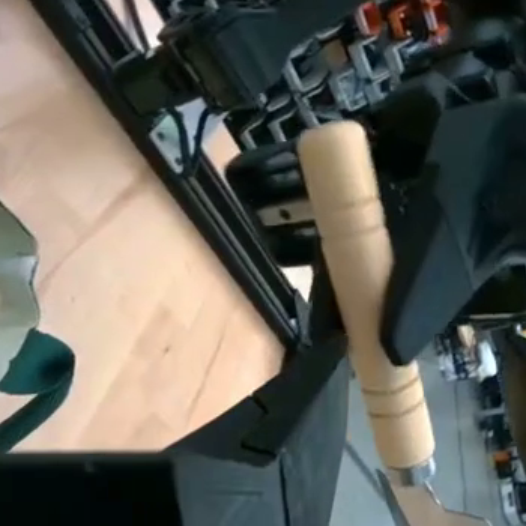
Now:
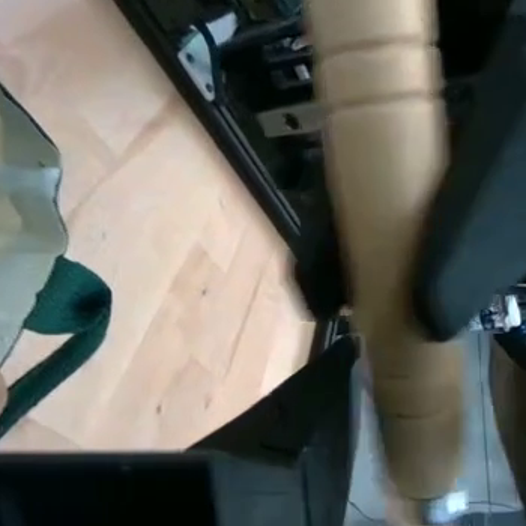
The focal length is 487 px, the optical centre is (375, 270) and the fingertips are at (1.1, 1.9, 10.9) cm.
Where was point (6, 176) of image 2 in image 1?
out of view
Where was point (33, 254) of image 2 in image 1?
[10, 327]
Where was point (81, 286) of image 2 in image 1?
[49, 353]
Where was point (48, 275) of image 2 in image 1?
[21, 345]
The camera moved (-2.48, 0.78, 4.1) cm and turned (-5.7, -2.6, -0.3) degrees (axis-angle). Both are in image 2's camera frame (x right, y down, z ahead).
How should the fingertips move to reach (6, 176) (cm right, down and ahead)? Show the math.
Match in image 1: out of view, so can't triangulate
Depth ≈ 16.3 cm
Right of the camera ≈ -12.5 cm
Down from the camera ≈ -3.2 cm
Offset = (right, down, depth) − fingertips = (-12.5, -3.2, 16.3) − (1.1, 1.9, 10.9) = (-13.6, -5.1, 5.4) cm
Is that point where the fingertips would close? no
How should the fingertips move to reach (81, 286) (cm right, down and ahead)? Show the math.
Match in image 1: (49, 353)
Lens distortion: small
Corrected for the turn = (49, 353) rotated by (5.7, 2.6, 0.3) degrees = (83, 301)
Disparity in y = 301 − 286 = 15 px
Pixels from centre = 301 − 270 = 31 px
Depth = (focal length × move down − pixels from centre × move ahead) / disparity = (487 × 0.78 − 31 × 4.1) / 15 = (379.86 − 127.1) / 15 = 252.76 / 15 = 16.9 cm
Right of the camera = (x − centre x) × depth / focal length = (81 − 375) × 16.9 / 487 = -10.2 cm
Down from the camera = (y − centre y) × depth / focal length = (286 − 270) × 16.9 / 487 = 0.6 cm
Offset = (right, down, depth) − fingertips = (-10.2, 0.6, 16.9) − (1.1, 1.9, 10.9) = (-11.3, -1.3, 6.0) cm
Is that point where the fingertips would close? no
